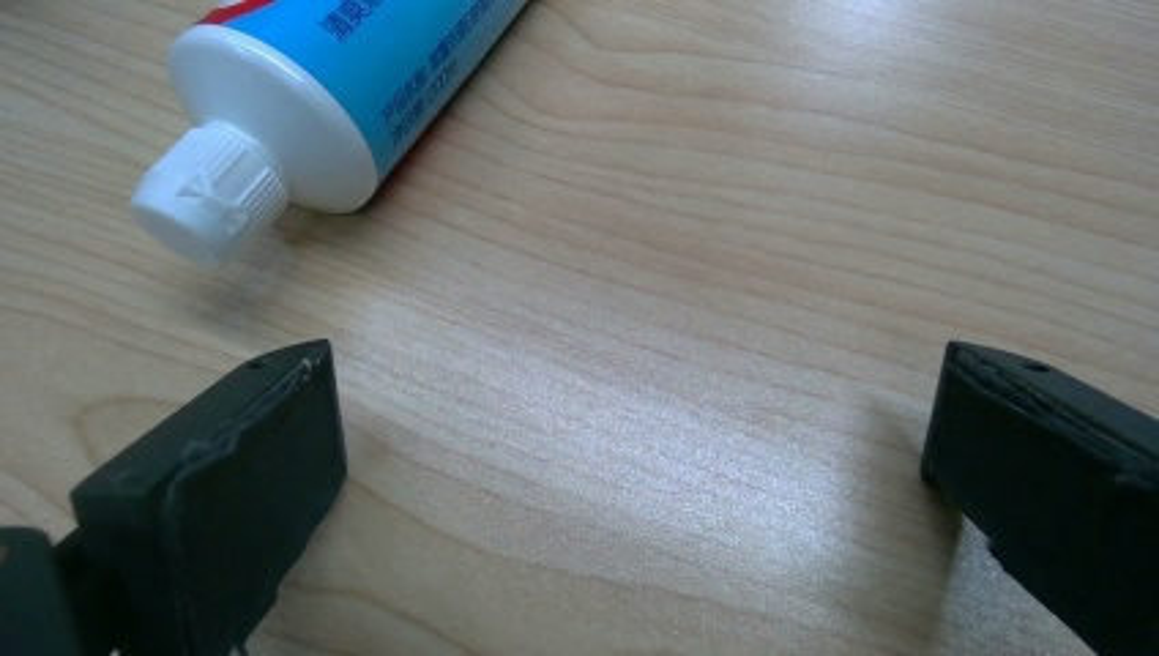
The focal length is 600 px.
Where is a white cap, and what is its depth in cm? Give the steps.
Pixel: (211, 192)
Endpoints: (164, 242), (261, 146)
Size in the image = √((261 - 164)² + (242 - 146)²) = 136 px
Actual size ≈ 2.1 cm
Distance = focal length · actual size / size in the image = 600 · 2.1 / 136 = 9.3 cm
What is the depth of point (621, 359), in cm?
10.8
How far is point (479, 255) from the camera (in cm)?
11.7
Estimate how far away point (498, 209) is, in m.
0.12
